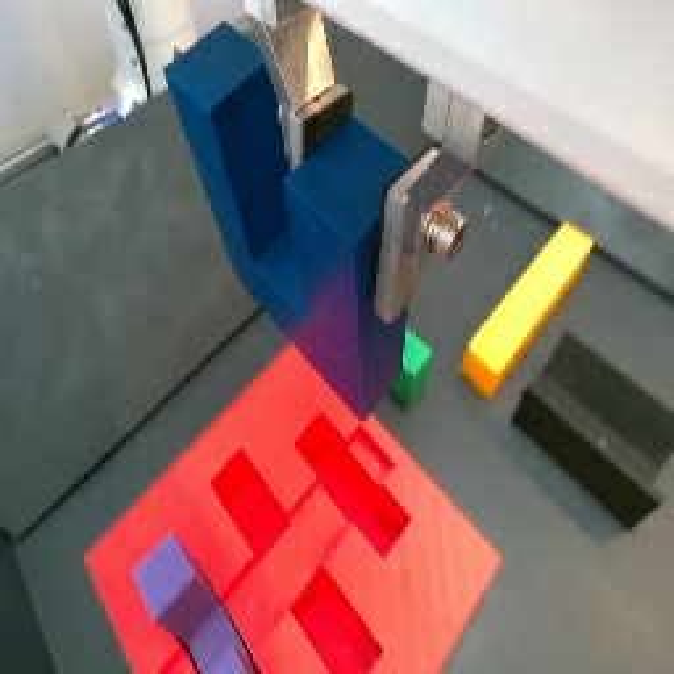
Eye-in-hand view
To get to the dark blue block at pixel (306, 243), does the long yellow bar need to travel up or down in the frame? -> up
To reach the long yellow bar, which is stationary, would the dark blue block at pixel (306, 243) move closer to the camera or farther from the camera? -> farther
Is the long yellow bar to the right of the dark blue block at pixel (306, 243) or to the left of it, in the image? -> right
